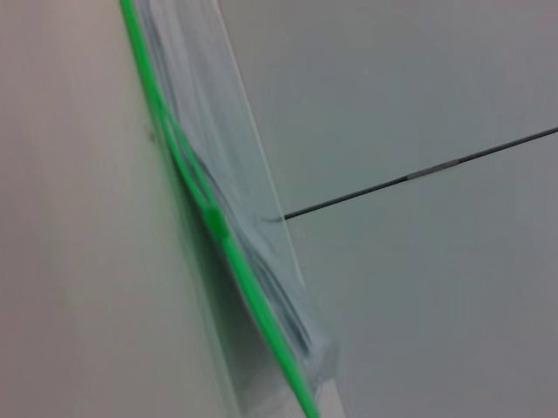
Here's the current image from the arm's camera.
Is it more than 95 cm from the camera to the spot at pixel (370, 244)? Return a boolean. False
Say the depth of the spot at pixel (459, 218). I need it in cm. 43.0
Find the depth of the spot at pixel (512, 180). I need it in cm. 42.5
Depth of the spot at pixel (429, 196) from the viewer in cm? 43.6
What's the depth to the spot at pixel (473, 84) in cm? 43.7
Is the spot at pixel (280, 71) less than 100 cm from the camera? Return a boolean. True
Report the depth value at the spot at pixel (343, 268). I need it in cm. 44.5
